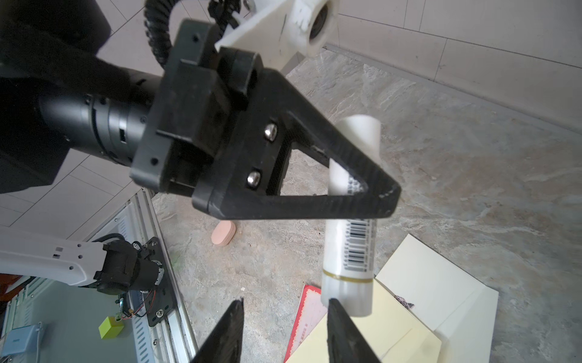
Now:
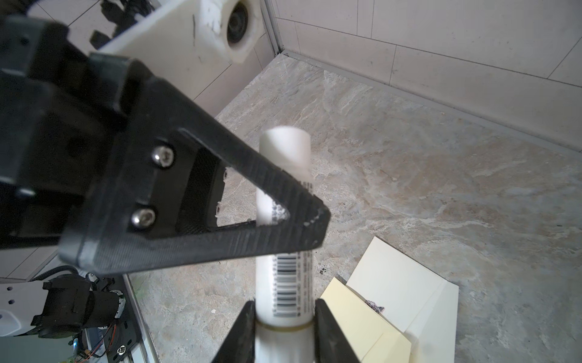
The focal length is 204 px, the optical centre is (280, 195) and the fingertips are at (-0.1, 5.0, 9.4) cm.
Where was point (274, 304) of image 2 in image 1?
[345, 260]
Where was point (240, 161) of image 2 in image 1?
[330, 141]
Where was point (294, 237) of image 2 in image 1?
[370, 206]
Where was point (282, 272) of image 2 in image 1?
[354, 234]
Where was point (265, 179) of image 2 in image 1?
[349, 156]
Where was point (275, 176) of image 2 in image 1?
[358, 155]
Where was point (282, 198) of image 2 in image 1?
[362, 174]
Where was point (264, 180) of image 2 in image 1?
[348, 157]
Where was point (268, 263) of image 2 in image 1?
[341, 227]
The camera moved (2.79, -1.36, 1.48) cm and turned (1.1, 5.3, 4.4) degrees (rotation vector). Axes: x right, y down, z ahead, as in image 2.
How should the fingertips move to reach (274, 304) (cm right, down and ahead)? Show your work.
In image 1: (345, 260)
Lens distortion: small
Without the rotation = (345, 260) rotated by (-1.1, -5.3, -4.4) degrees = (330, 258)
Shift in x = 330 − 274 = 56 px
Pixels from centre = 330 − 280 = 50 px
Depth = (focal length × move right − pixels from centre × move ahead) ÷ shift = (204 × 2.79 − 50 × 1.48) ÷ 56 = (569.16 − 74) ÷ 56 = 495.16 ÷ 56 = 8.8 cm
Right of the camera ≈ -0.3 cm
Down from the camera ≈ 4.4 cm
Offset = (right, down, depth) − fingertips = (-0.3, 4.4, 8.8) − (-0.1, 5.0, 9.4) = (-0.2, -0.6, -0.6) cm
Would closing now pinch that exact spot? yes
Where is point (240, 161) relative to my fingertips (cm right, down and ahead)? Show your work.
In image 1: (330, 141)
Lens distortion: small
Without the rotation = (330, 141) rotated by (-1.1, -5.3, -4.4) degrees = (306, 143)
Shift in x = 306 − 240 = 66 px
Pixels from centre = 306 − 280 = 26 px
Depth = (focal length × move right − pixels from centre × move ahead) ÷ shift = (204 × 2.79 − 26 × 1.48) ÷ 66 = (569.16 − 38.48) ÷ 66 = 530.68 ÷ 66 = 8.0 cm
Right of the camera = (x − centre x) × depth ÷ focal length = (240 − 280) × 8.0 ÷ 204 = -1.6 cm
Down from the camera = (y − centre y) × depth ÷ focal length = (161 − 195) × 8.0 ÷ 204 = -1.3 cm
Offset = (right, down, depth) − fingertips = (-1.6, -1.3, 8.0) − (-0.1, 5.0, 9.4) = (-1.5, -6.3, -1.4) cm
Would closing now pinch that exact spot? no
